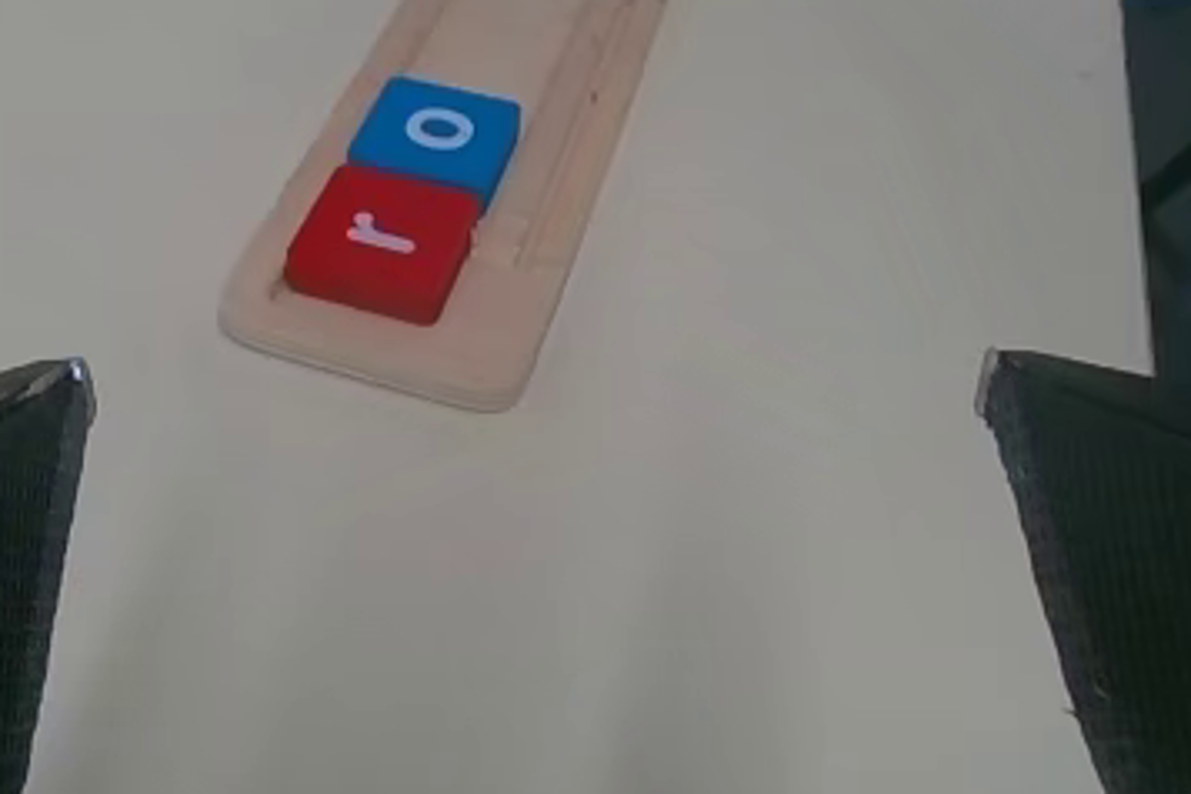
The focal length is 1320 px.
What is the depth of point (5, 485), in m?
0.086
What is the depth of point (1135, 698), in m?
0.083
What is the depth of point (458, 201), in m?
0.232
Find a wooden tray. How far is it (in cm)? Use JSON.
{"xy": [538, 5], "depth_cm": 29.3}
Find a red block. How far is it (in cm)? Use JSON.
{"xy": [381, 241], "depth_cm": 22.4}
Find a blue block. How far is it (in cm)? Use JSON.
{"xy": [425, 131], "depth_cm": 24.6}
